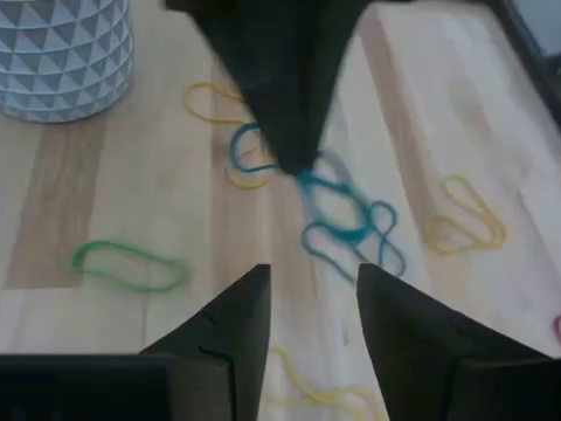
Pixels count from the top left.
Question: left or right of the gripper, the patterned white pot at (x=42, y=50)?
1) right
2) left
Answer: 2

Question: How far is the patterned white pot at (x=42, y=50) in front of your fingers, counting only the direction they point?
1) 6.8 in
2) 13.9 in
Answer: 1

